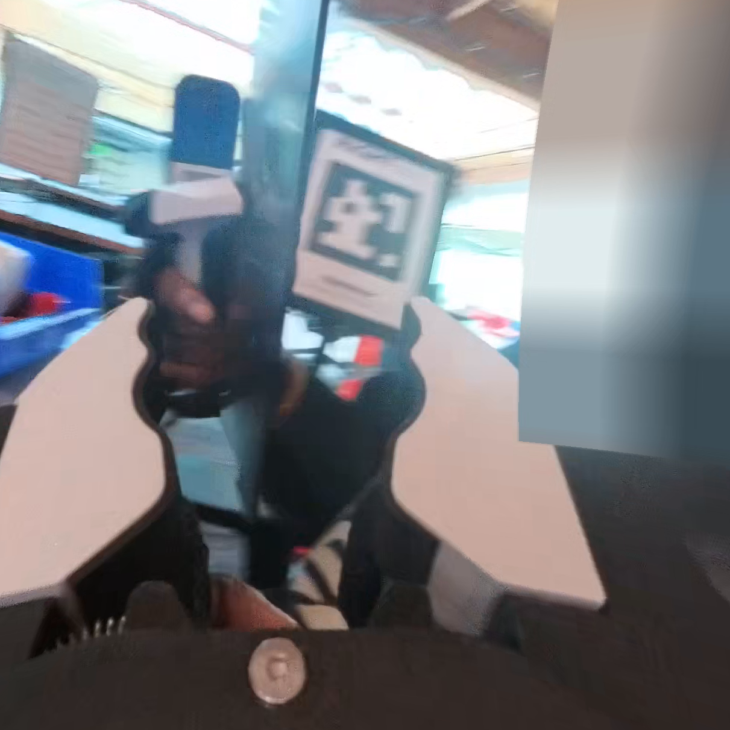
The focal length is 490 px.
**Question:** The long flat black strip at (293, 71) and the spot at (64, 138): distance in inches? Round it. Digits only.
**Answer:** 59

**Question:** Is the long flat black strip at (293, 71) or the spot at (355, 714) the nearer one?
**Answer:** spot at (355, 714)

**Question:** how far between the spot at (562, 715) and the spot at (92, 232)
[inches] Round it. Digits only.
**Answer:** 75

